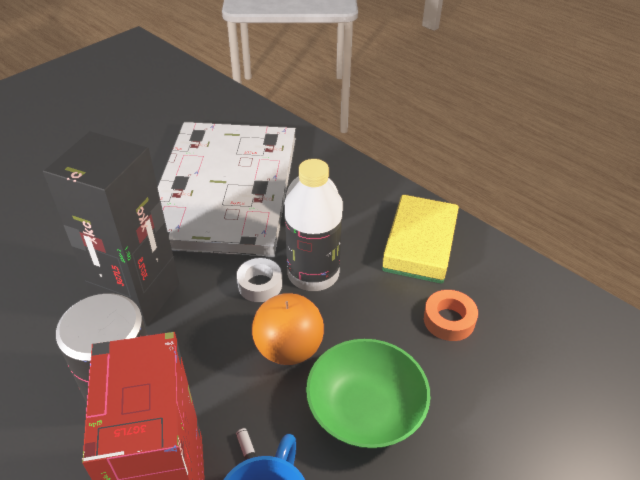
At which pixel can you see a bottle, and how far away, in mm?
(313, 228), 655 mm

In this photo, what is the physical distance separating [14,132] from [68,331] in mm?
520

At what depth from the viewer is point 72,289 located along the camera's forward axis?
0.724 metres

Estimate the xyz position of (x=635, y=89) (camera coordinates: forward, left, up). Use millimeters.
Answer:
(2561, -1293, 617)

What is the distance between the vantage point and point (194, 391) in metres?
0.631

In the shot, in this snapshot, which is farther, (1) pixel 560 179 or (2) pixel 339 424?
(1) pixel 560 179

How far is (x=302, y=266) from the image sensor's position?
2.296ft

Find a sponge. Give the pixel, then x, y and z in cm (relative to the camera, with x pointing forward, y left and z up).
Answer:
(420, 239), at (74.7, -12.0, 0.1)

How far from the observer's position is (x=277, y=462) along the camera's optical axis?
494 mm

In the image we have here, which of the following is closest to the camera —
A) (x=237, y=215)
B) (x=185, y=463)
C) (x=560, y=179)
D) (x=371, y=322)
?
(x=185, y=463)

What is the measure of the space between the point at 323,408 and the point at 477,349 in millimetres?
184

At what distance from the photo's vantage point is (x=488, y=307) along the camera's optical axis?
71.2 cm

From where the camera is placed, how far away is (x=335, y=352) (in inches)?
24.90

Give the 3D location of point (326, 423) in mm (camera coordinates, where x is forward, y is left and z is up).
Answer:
(586, -6, -172)

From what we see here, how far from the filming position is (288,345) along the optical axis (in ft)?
2.005

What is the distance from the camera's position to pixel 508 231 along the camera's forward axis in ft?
6.442

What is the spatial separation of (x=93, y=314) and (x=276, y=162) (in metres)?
0.379

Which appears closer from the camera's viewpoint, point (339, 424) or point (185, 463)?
point (185, 463)

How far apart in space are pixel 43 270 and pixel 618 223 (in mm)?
1792
